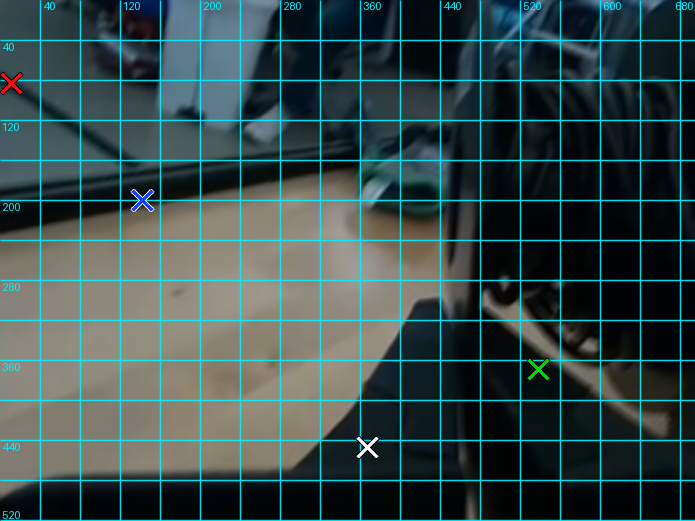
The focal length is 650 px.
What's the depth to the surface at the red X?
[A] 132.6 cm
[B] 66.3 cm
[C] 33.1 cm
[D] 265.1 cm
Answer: D
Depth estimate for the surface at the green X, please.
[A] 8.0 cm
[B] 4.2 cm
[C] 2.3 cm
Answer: A
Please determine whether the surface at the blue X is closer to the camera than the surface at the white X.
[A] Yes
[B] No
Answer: B
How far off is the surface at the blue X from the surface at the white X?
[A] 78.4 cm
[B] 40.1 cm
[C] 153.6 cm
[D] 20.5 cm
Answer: B
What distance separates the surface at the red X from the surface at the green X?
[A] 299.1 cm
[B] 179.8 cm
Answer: A
